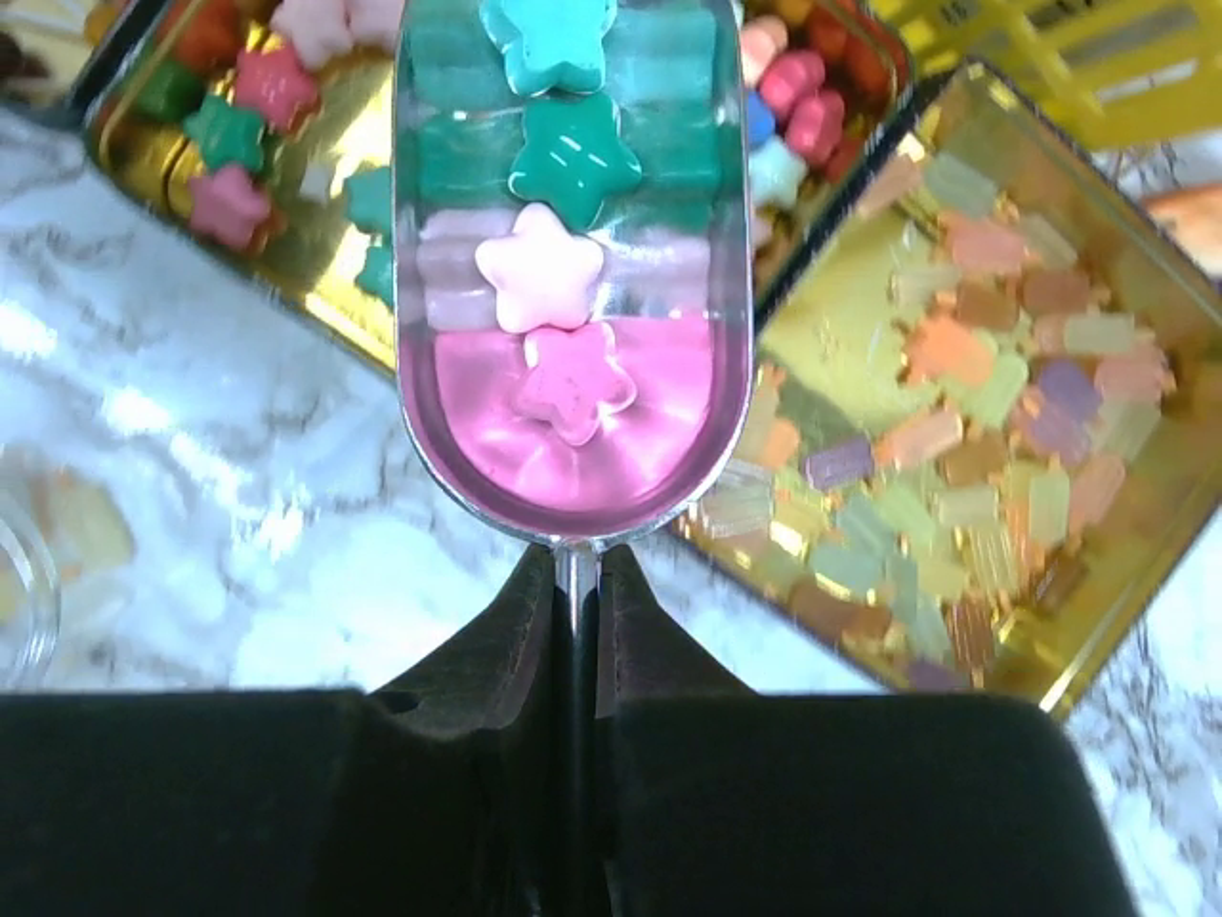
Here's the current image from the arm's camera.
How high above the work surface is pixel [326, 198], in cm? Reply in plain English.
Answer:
It's 0.0 centimeters up.
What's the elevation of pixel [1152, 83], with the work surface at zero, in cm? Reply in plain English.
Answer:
It's 7.3 centimeters up.
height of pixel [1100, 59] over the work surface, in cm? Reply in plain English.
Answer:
Its height is 6.6 centimeters.
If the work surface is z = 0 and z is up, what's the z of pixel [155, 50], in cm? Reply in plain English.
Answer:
Its height is 4.6 centimeters.
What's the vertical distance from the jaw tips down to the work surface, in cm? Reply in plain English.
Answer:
The drop is 11.9 centimeters.
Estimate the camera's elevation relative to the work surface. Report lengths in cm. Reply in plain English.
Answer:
The camera is at 26.4 centimeters.
